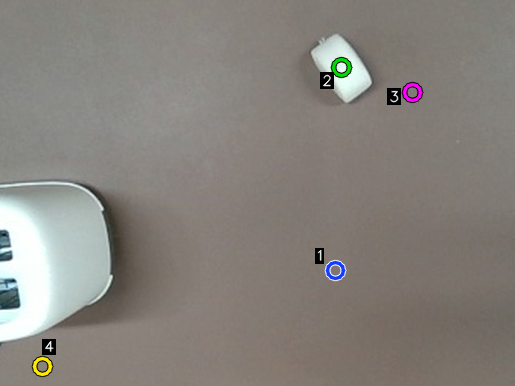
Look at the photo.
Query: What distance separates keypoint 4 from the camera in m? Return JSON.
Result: {"result_m": 0.665}
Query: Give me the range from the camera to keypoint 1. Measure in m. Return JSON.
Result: {"result_m": 0.632}
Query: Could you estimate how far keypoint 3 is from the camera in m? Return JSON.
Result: {"result_m": 0.616}
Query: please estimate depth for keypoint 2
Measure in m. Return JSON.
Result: {"result_m": 0.585}
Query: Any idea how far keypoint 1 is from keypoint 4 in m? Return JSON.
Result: {"result_m": 0.353}
